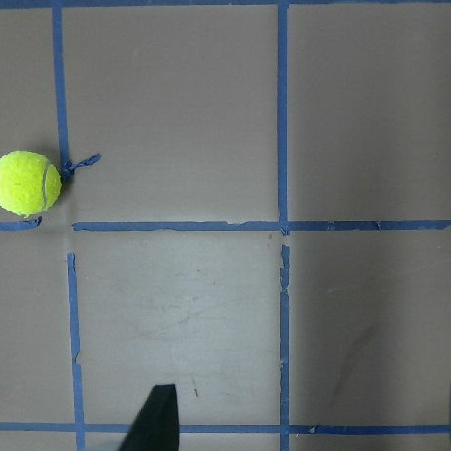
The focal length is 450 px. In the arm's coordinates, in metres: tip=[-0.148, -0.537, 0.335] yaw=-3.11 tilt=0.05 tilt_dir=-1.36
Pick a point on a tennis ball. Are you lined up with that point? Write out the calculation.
Tennis ball: pixel (23, 183)
Where the gripper would land: (292, 263)
Gap right in the image ≈ -0.263 m
Gap up in the image ≈ 0.092 m
Image right, in the arm's axes = (cos(yaw), sin(yaw)) = (cos(-3.11), sin(-3.11)) = (-1.000, -0.032)
Image up, in the arm's axes = (-sin(yaw), cos(yaw)) = (0.032, -1.000)
Move = gap right × image right + gap up × image up = -0.263 × (-1.000, -0.032) + 0.092 × (0.032, -1.000) = (0.266, -0.084) m
Target = tip + move = (-0.148, -0.537) + (0.266, -0.084) = (0.118, -0.621) m
Distance to move = √(0.266² + (-0.084)²) = 0.279 m
Lined up (within 0.02 m)? 0.279 ≥ 0.02, so no
